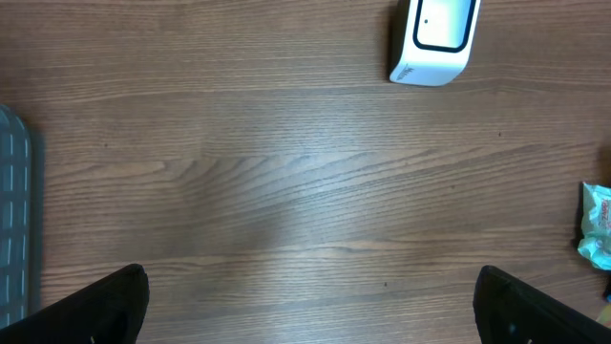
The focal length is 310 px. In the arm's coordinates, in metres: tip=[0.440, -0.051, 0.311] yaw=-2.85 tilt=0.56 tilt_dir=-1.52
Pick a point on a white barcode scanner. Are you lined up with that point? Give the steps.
White barcode scanner: at (433, 25)
Going straight down, the gripper lands at: (270, 217)
Gap right in the image ≈ 0.192 m
Gap up in the image ≈ 0.238 m
Image right, in the arm's axes = (cos(yaw), sin(yaw)) = (cos(-2.85), sin(-2.85)) = (-0.958, -0.287)
Image up, in the arm's axes = (-sin(yaw), cos(yaw)) = (0.287, -0.958)
Move = gap right × image right + gap up × image up = 0.192 × (-0.958, -0.287) + 0.238 × (0.287, -0.958) = (-0.116, -0.283) m
New position = tip + move = (0.440, -0.051) + (-0.116, -0.283) = (0.324, -0.334) m
Length of the move = √((-0.116)² + (-0.283)²) = 0.306 m
Lined up (within 0.02 m)? 0.306 ≥ 0.02, so no
